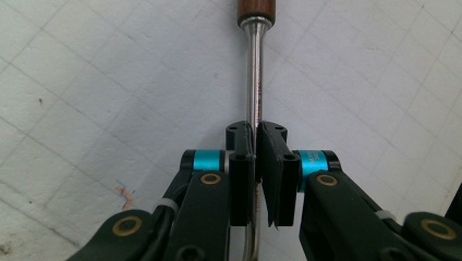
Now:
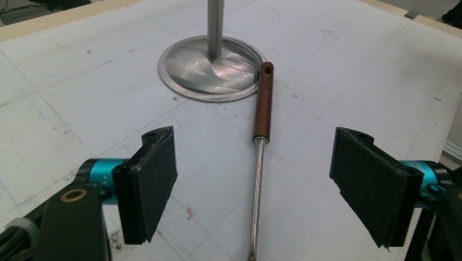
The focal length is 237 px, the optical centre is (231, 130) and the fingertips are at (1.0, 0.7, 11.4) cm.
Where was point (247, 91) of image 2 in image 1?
out of view
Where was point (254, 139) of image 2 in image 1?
[241, 22]
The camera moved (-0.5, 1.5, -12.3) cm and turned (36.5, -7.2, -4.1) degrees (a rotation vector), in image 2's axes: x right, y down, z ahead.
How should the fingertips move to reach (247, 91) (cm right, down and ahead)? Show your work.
Same point in image 1: out of view, so can't triangulate
Depth ~ 29.2 cm
Right of the camera = (x - centre x) * depth / focal length = (247 - 231) * 29.2 / 237 = 2.0 cm
Down from the camera = (y - centre y) * depth / focal length = (91 - 130) * 29.2 / 237 = -4.8 cm
Offset = (right, down, depth) - fingertips = (2.0, -4.8, 29.2) - (1.0, 0.7, 11.4) = (1.0, -5.5, 17.8) cm
Is that point where the fingertips would close? no
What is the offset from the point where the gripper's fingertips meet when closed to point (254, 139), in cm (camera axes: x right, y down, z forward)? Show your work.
Same point in image 1: (241, 22)
Lens distortion: small
With the camera's turn undone = (241, 22) rotated by (-36.5, 7.2, 4.1) degrees = (272, 182)
Shift in y = 182 - 139 = 43 px
Pixels from centre = 182 - 130 = 52 px
Depth = (focal length * move down - pixels from centre * move ahead) / shift = (237 * 1.5 - 52 * (-12.3)) / 43 = (355.5 - (-639.6)) / 43 = 995.1 / 43 = 23.1 cm
Right of the camera = (x - centre x) * depth / focal length = (254 - 231) * 23.1 / 237 = 2.2 cm
Down from the camera = (y - centre y) * depth / focal length = (139 - 130) * 23.1 / 237 = 0.9 cm
Offset = (right, down, depth) - fingertips = (2.2, 0.9, 23.1) - (1.0, 0.7, 11.4) = (1.2, 0.2, 11.7) cm
Is that point where the fingertips would close? no
